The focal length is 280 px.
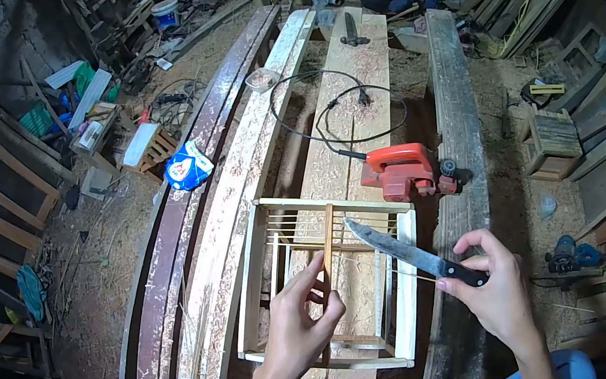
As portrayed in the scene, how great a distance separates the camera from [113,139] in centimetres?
190.7

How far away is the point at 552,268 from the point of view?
0.91 meters

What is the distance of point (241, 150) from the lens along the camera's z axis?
865 millimetres

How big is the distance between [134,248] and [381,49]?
1.67 m

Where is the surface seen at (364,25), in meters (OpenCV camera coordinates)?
(0.258, -0.740, 1.084)

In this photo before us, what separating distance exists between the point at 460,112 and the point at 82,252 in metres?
2.40

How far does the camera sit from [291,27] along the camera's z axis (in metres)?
1.14

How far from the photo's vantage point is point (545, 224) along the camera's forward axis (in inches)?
40.78

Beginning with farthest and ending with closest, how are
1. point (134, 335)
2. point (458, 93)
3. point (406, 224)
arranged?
point (458, 93) → point (134, 335) → point (406, 224)

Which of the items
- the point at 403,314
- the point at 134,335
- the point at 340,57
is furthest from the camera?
the point at 340,57

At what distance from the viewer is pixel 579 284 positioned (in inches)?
33.34

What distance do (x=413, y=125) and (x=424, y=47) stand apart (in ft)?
1.31

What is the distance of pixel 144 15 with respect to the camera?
2.42 meters

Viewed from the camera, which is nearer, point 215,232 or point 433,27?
point 215,232

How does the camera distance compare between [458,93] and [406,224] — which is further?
[458,93]

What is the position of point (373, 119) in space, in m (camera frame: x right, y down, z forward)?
(0.219, -0.221, 0.848)

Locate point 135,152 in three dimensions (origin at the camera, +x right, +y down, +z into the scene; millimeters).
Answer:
(-978, -214, 1412)

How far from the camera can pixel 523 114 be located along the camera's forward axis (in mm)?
1262

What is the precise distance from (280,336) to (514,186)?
56.59 inches

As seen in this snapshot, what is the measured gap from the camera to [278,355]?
25.9cm

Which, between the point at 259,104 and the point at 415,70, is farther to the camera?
the point at 415,70

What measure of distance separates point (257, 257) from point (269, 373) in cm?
15.5

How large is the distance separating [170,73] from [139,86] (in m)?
0.30
